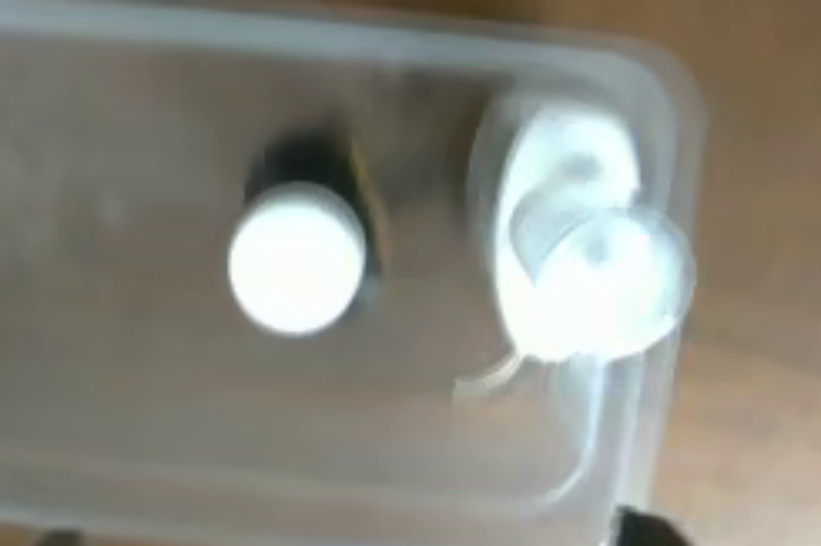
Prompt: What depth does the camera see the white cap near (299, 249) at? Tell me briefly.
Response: The white cap near (299, 249) sits 24 centimeters from the camera.

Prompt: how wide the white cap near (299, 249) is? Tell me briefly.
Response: Edge to edge, the white cap near (299, 249) spans 3 centimeters.

